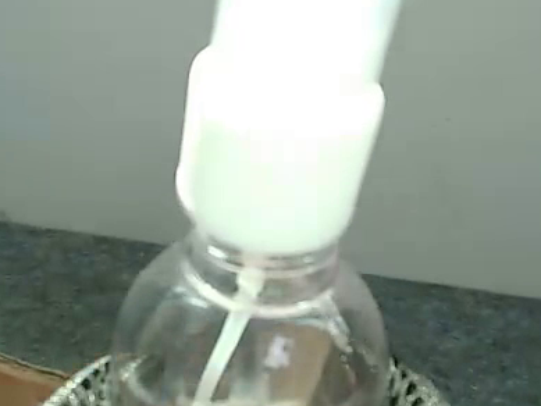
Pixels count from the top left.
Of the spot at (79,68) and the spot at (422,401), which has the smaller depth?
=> The spot at (422,401).
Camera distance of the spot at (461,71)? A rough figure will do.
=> About 24 centimetres.
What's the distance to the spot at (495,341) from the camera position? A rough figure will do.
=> About 25 centimetres.
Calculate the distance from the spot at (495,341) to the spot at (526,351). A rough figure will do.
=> About 1 centimetre.
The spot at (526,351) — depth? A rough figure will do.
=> About 25 centimetres.
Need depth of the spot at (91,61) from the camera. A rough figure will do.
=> About 26 centimetres.
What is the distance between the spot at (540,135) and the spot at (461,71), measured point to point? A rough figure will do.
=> About 4 centimetres.
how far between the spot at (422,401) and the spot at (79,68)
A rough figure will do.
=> About 21 centimetres.
